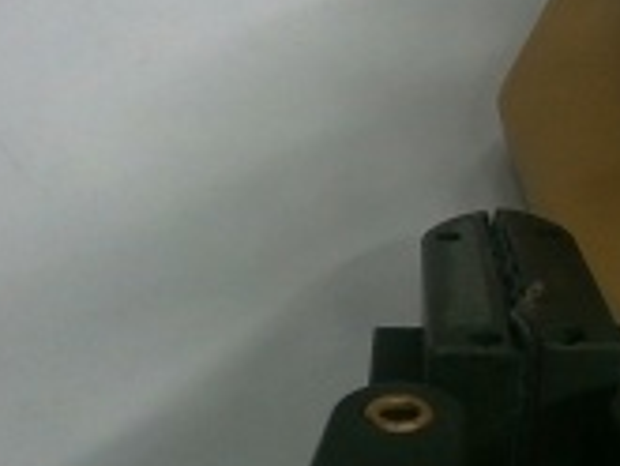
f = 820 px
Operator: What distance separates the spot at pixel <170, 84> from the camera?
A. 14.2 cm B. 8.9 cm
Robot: A. 14.2 cm
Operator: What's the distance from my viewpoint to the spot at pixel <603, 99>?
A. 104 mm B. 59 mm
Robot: A. 104 mm
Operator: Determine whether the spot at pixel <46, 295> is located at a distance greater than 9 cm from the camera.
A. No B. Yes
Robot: B. Yes
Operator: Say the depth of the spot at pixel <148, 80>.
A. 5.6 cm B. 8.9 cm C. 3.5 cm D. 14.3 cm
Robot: D. 14.3 cm
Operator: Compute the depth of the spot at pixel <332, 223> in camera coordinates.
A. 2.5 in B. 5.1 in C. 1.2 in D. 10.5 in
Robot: B. 5.1 in
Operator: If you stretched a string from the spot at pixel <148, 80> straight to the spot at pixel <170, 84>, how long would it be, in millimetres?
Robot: 4 mm
